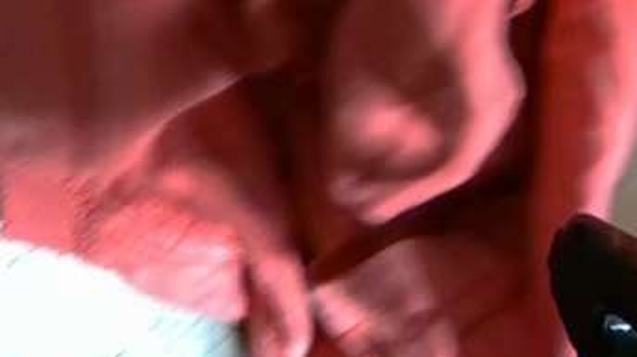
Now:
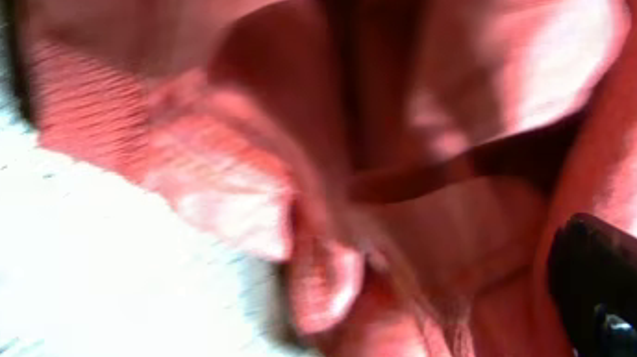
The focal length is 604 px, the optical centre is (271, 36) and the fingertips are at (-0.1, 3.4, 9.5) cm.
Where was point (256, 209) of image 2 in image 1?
[209, 275]
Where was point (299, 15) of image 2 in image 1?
[224, 107]
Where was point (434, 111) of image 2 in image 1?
[357, 188]
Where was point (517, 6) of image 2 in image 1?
[404, 99]
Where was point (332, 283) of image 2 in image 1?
[286, 338]
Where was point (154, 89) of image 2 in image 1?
[100, 182]
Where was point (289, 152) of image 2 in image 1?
[234, 222]
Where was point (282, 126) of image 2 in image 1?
[224, 200]
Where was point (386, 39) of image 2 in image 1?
[313, 119]
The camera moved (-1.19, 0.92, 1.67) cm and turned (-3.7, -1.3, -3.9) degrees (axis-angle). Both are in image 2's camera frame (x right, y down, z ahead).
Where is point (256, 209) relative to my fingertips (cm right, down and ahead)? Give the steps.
Same point in image 1: (209, 275)
Lens distortion: small
Without the rotation = (209, 275) rotated by (3.7, 1.3, 3.9) degrees = (210, 226)
Shift in x = 210 − 256 = -46 px
Pixels from centre = 210 − 271 = -61 px
Depth = (focal length × move right − pixels from centre × move ahead) ÷ shift = (604 × (-1.19) − (-61) × 1.67) ÷ (-46) = (-718.76 − (-101.87)) ÷ (-46) = -616.89 ÷ (-46) = 13.4 cm
Right of the camera = (x − centre x) × depth ÷ focal length = (256 − 271) × 13.4 ÷ 604 = -0.3 cm
Down from the camera = (y − centre y) × depth ÷ focal length = (209 − 36) × 13.4 ÷ 604 = 3.8 cm
Offset = (right, down, depth) − fingertips = (-0.3, 3.8, 13.4) − (-0.1, 3.4, 9.5) = (-0.2, 0.4, 3.9) cm
Between the fingers? no
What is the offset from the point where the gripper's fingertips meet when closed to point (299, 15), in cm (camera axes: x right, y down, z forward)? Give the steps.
Same point in image 1: (224, 107)
Lens distortion: small
Without the rotation = (224, 107) rotated by (3.7, 1.3, 3.9) degrees = (235, 65)
Shift in x = 235 − 299 = -64 px
Pixels from centre = 235 − 271 = -36 px
Depth = (focal length × move right − pixels from centre × move ahead) ÷ shift = (604 × (-1.19) − (-36) × 1.67) ÷ (-64) = (-718.76 − (-60.12)) ÷ (-64) = -658.64 ÷ (-64) = 10.3 cm
Right of the camera = (x − centre x) × depth ÷ focal length = (299 − 271) × 10.3 ÷ 604 = 0.5 cm
Down from the camera = (y − centre y) × depth ÷ focal length = (15 − 36) × 10.3 ÷ 604 = -0.4 cm
Offset = (right, down, depth) − fingertips = (0.5, -0.4, 10.3) − (-0.1, 3.4, 9.5) = (0.6, -3.8, 0.8) cm
Between the fingers? no
